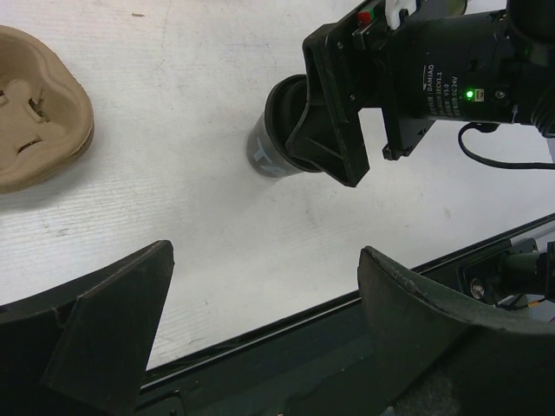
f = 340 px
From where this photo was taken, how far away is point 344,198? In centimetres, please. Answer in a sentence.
I'd estimate 43.3 cm.
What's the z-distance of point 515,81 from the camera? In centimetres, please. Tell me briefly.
Looks like 15.2 cm.
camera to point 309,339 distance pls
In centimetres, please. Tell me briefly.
38.6 cm.
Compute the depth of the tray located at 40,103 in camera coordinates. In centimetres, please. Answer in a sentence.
The depth is 27.7 cm.
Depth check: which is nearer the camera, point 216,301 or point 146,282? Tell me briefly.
Going with point 146,282.
